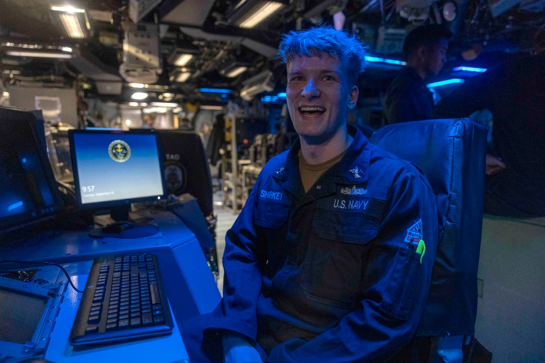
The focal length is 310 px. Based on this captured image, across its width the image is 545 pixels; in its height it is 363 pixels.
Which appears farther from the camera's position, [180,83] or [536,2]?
[180,83]

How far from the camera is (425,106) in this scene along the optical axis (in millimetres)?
2117

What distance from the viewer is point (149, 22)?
4.25m

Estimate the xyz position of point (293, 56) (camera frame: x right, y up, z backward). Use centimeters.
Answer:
(8, 46, -115)

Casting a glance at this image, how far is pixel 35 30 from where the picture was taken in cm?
479

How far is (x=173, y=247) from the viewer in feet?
4.43

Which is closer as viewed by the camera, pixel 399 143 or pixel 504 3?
pixel 399 143

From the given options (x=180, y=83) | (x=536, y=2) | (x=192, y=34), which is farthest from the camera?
(x=180, y=83)

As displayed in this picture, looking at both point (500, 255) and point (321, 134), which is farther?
point (500, 255)

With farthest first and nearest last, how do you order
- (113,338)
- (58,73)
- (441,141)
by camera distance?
(58,73), (441,141), (113,338)

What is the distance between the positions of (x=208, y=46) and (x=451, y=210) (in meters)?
6.22

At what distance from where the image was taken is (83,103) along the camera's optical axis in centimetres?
793

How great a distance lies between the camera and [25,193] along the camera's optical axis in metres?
1.31

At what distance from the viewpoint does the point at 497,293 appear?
1605mm

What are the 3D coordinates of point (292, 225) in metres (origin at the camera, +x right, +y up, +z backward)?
(0.07, -0.16, -1.10)

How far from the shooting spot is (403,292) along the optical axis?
84 cm

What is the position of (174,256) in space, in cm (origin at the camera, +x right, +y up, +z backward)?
(-43, -33, -133)

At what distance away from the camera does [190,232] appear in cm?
155

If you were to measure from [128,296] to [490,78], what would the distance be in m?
1.82

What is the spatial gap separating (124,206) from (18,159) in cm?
53

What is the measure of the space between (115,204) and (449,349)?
1575 mm

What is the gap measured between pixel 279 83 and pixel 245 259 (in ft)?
24.4

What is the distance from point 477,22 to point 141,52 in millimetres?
4652
